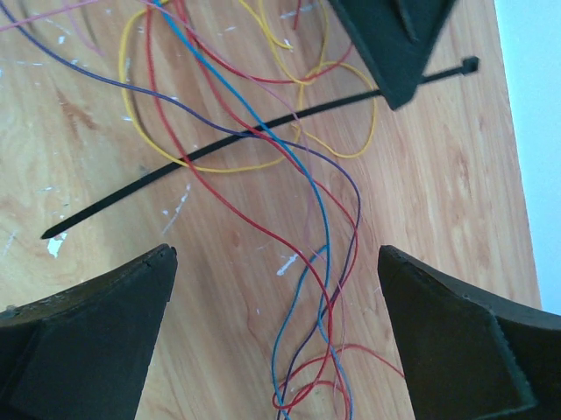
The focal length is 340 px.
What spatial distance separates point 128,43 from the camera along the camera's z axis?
18.3 centimetres

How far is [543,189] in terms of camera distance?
481 millimetres

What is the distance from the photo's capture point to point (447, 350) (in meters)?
0.090

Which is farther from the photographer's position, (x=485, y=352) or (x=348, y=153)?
(x=348, y=153)

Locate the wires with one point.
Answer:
(325,219)

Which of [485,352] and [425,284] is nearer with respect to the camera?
[485,352]

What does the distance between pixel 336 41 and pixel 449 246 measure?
24.5 cm

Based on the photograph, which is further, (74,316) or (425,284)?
(425,284)

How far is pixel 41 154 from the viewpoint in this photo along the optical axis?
0.530 feet

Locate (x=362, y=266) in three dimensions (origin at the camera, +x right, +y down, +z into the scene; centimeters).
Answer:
(7.2, 5.0, 29.0)

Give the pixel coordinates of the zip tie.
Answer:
(204, 151)

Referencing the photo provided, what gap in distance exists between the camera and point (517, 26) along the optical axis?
433mm

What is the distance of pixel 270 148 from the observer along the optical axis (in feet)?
0.775

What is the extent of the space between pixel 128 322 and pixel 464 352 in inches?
3.73

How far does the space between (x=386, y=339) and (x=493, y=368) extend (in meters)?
0.259

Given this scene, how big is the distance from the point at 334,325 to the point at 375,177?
0.131 m

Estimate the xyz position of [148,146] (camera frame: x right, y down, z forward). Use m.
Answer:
(-0.072, -0.034, 0.190)

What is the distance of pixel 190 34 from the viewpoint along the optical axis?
203 millimetres

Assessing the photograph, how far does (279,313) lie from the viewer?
0.792ft
